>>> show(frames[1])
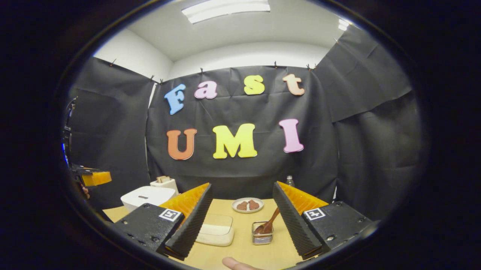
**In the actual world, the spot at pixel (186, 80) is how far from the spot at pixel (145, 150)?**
98.6 centimetres.

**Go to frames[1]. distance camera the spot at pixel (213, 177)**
92.4 centimetres.

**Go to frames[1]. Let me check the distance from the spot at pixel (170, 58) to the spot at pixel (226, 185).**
254.5 centimetres.

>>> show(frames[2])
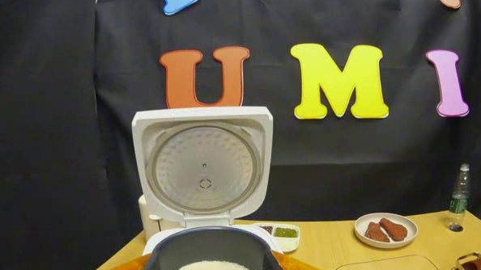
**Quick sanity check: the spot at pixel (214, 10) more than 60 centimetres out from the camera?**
Yes.

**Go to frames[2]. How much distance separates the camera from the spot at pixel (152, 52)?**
84.9 centimetres.

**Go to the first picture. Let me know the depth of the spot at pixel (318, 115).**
90.4 centimetres.

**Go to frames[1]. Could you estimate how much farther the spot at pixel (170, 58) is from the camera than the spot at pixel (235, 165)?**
54.9 centimetres.

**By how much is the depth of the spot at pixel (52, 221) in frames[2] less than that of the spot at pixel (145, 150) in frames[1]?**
31.4 centimetres.

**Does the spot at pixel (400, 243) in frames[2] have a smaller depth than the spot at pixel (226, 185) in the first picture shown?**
Yes.

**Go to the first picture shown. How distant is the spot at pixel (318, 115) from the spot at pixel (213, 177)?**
109.2 centimetres.

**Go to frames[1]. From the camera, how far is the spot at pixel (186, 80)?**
113.8 centimetres.

